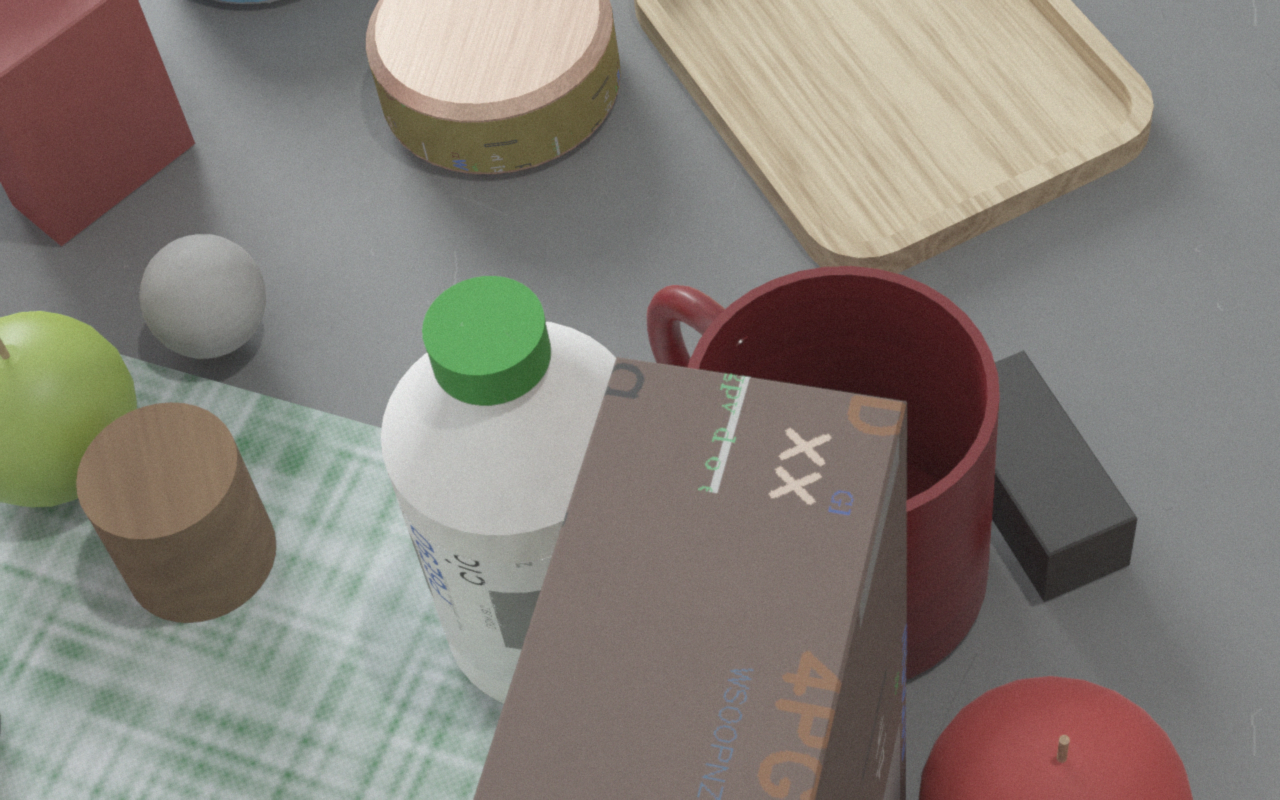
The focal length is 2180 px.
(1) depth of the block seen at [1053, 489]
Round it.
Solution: It's roughly 62 cm from the lens.
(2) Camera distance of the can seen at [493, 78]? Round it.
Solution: Around 72 cm.
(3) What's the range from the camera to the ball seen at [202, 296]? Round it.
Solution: It's 68 cm away.
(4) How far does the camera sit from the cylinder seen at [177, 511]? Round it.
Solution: 62 cm or so.
